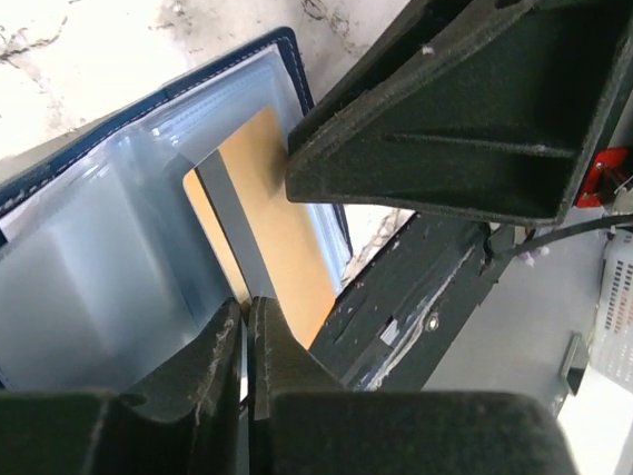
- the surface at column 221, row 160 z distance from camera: 6 inches.
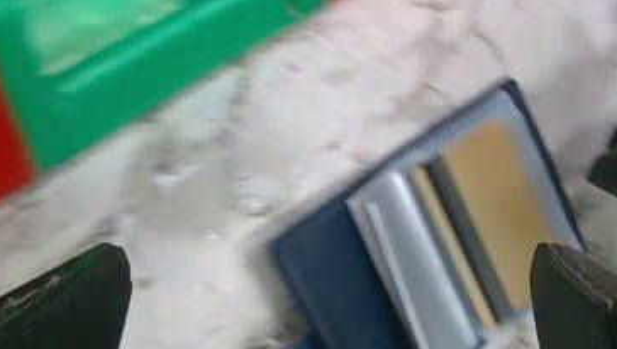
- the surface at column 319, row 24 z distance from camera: 12 inches.
